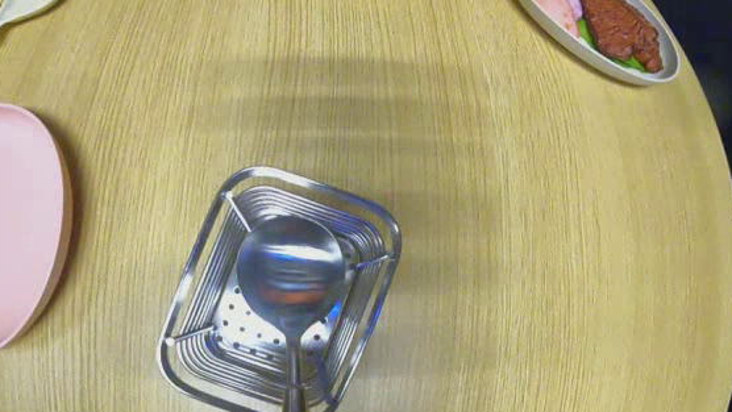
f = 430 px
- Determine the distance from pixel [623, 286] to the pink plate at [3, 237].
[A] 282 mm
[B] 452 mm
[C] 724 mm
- [B]
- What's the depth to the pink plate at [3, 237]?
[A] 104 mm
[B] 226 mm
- [B]
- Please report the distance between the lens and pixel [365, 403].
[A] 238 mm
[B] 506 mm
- [A]
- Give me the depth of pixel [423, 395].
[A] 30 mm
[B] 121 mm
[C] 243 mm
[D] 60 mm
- [C]
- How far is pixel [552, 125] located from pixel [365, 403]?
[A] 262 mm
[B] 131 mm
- [A]
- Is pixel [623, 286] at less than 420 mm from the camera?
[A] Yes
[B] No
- [A]
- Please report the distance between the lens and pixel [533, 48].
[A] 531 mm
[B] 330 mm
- [B]
